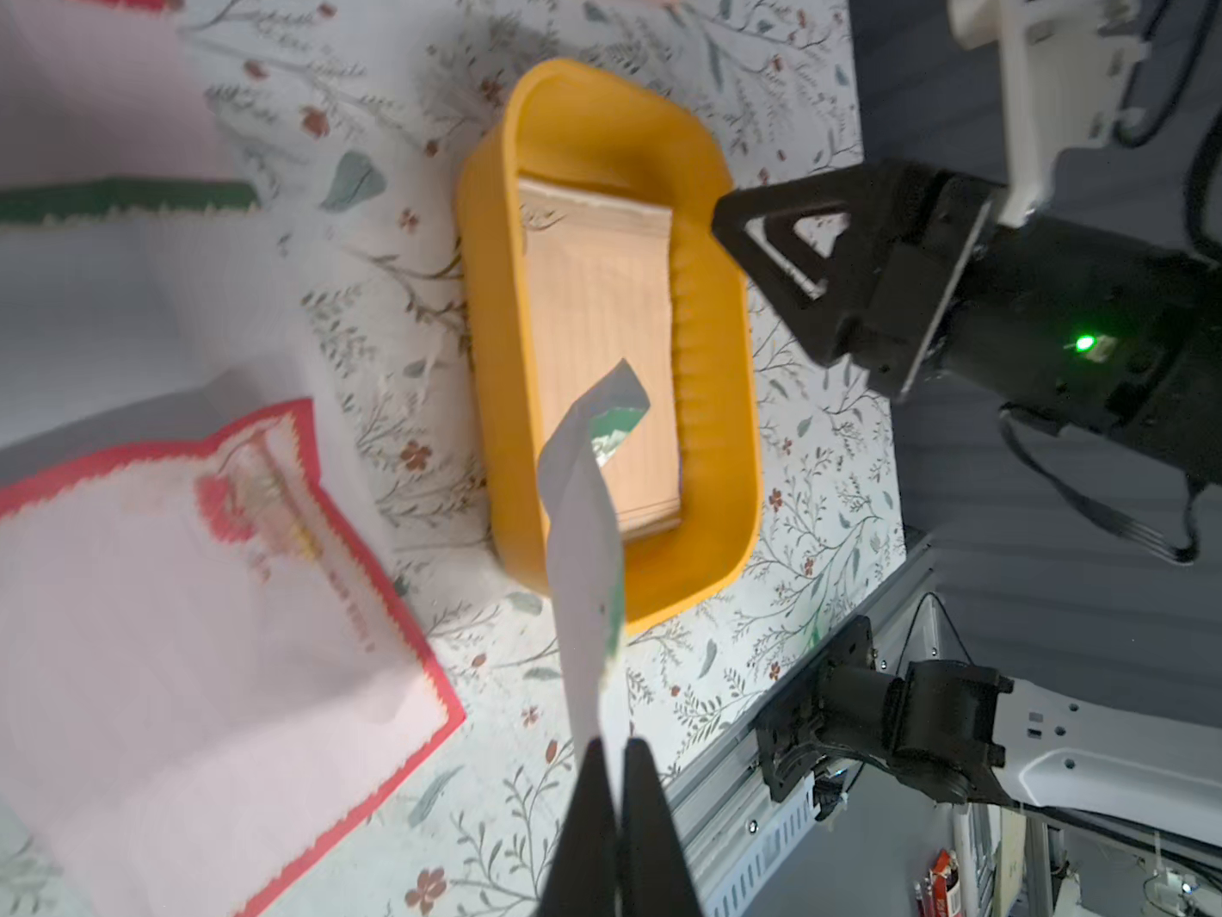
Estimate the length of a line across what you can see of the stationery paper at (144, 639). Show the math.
True span ≈ 16.5 cm
Edges: (59, 467), (273, 899)
Span in pixels = √((273 − 59)² + (899 − 467)²) = 482 px
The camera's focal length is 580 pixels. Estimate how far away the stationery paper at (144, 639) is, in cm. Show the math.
Distance = focal length × true span / span in pixels = 580 × 16.5 / 482 = 19.9 cm
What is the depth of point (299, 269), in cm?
23.4
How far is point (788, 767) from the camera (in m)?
0.44
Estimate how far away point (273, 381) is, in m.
0.22
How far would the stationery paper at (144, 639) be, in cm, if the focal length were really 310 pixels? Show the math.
Distance = focal length × true span / span in pixels = 310 × 16.5 / 482 = 10.6 cm
